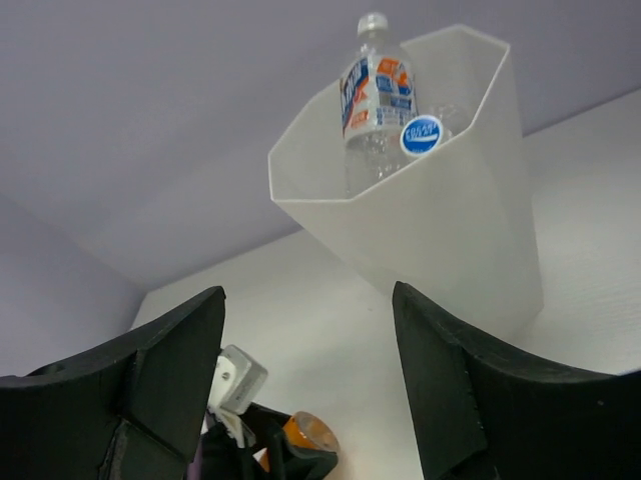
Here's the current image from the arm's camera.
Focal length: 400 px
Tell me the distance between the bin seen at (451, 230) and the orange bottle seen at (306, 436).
255 mm.
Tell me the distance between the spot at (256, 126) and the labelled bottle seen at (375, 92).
340 mm.
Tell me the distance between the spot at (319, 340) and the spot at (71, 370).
532 mm.
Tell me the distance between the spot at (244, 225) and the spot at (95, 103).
334 mm.
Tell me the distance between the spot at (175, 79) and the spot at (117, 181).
264 mm.
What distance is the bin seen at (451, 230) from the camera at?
293 mm.
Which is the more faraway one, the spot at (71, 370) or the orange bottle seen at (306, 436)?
The orange bottle seen at (306, 436).
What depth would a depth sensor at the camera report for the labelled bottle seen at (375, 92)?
351 mm.
